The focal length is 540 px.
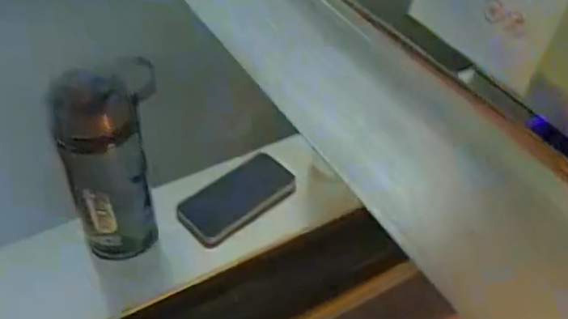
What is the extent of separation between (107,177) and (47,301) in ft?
0.595

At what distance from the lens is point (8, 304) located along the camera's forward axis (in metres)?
0.614

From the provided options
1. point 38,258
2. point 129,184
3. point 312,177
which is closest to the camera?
point 129,184

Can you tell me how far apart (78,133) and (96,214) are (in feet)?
0.368

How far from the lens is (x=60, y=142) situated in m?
0.528

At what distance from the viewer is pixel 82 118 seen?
0.513 meters

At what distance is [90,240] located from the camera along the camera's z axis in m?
0.642

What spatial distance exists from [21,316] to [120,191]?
0.193 metres

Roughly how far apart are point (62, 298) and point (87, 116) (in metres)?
0.244

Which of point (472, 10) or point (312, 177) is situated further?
point (312, 177)

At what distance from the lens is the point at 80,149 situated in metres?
0.533

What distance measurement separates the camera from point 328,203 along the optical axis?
2.621ft

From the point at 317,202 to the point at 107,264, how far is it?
307 mm

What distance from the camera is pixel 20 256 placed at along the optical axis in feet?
2.076

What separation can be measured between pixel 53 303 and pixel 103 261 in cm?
7.0

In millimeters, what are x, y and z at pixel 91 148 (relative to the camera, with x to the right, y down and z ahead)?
(-190, -11, 537)

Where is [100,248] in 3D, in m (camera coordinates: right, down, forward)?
(-0.217, 0.105, 0.644)

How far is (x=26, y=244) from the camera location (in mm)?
642

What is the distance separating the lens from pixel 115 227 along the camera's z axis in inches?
24.03

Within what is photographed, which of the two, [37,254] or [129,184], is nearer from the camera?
[129,184]

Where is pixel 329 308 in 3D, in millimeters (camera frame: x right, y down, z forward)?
(59, 190, 697)

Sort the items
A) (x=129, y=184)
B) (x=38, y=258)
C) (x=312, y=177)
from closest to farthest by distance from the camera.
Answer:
(x=129, y=184) → (x=38, y=258) → (x=312, y=177)
